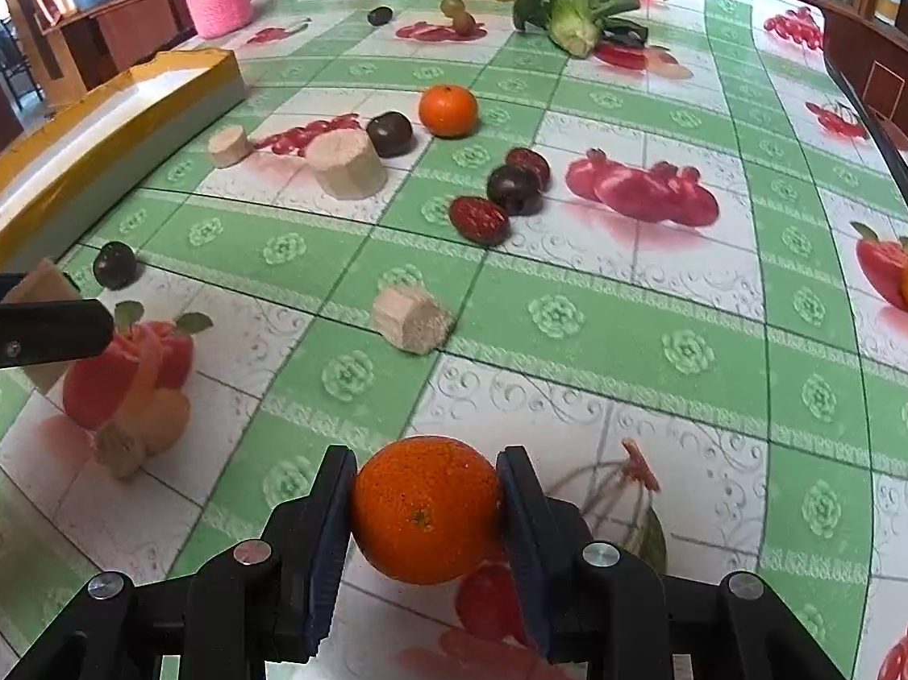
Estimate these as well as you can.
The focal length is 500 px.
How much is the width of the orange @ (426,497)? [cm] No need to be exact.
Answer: 3 centimeters
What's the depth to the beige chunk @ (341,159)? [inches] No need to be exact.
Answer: 9 inches
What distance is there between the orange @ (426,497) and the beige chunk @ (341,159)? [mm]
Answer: 189 millimeters
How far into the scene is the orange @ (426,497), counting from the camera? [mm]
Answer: 95 millimeters
